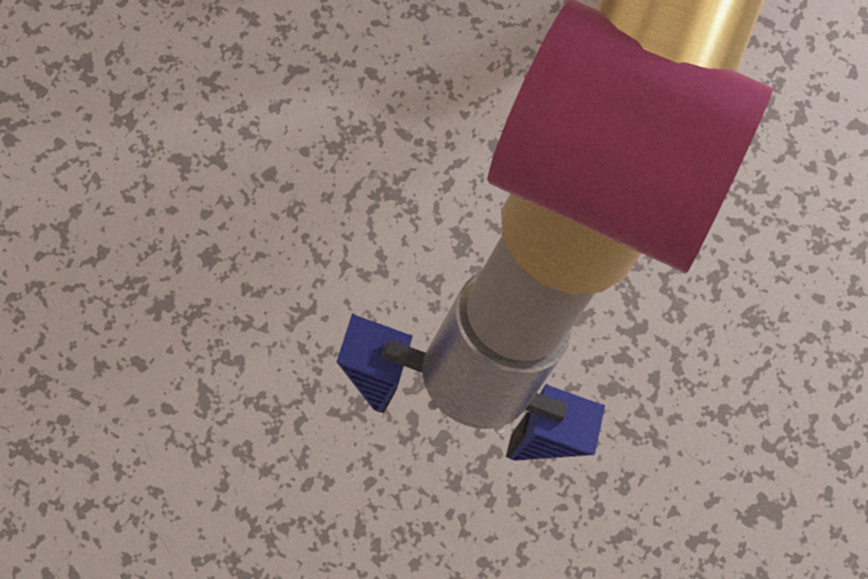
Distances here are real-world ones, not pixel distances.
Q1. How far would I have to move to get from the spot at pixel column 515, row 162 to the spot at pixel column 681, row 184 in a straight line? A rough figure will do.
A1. 0.06 m.

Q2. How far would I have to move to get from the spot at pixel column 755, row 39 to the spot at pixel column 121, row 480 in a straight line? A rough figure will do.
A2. 0.59 m.

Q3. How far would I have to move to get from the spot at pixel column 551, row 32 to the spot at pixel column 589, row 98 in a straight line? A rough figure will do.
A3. 0.03 m.

